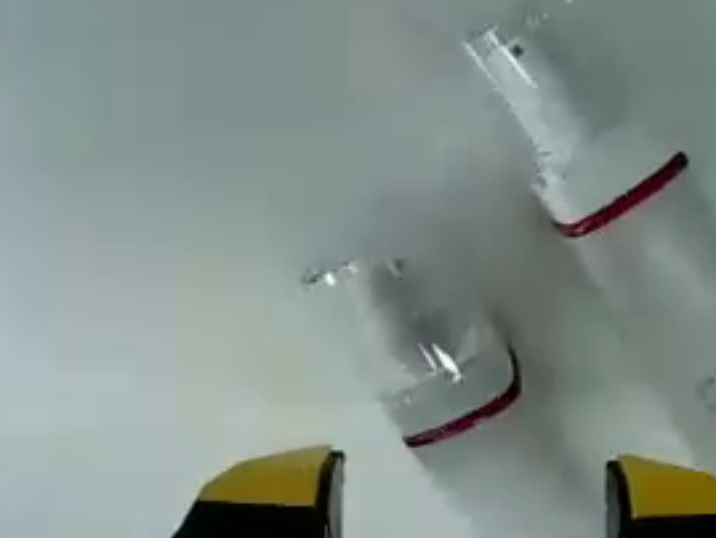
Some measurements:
Measured from the camera, the surface at (x=248, y=366) is 145 millimetres away.
Measured from the camera, the surface at (x=549, y=438) is 139 millimetres away.
Measured from the camera, the surface at (x=693, y=201) is 114 millimetres away.
Measured from the camera, the surface at (x=685, y=134) is 110 millimetres away.
